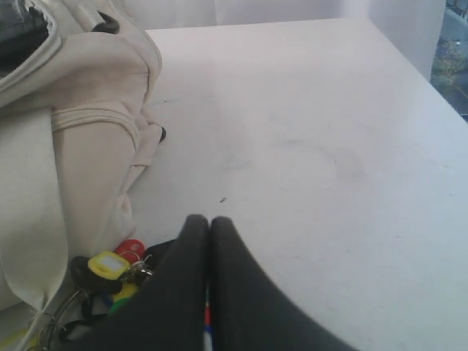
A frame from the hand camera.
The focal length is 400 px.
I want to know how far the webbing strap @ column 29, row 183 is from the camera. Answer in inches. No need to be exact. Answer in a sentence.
The webbing strap @ column 29, row 183 appears at a camera distance of 10 inches.

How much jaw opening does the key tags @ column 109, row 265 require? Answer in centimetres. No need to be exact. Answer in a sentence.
From the image, the width of the key tags @ column 109, row 265 is estimated at 2 centimetres.

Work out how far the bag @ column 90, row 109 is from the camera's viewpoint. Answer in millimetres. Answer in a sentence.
The camera is separated from the bag @ column 90, row 109 by 275 millimetres.

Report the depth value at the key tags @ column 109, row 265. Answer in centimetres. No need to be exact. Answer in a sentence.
From the lens, the key tags @ column 109, row 265 is about 27 centimetres away.

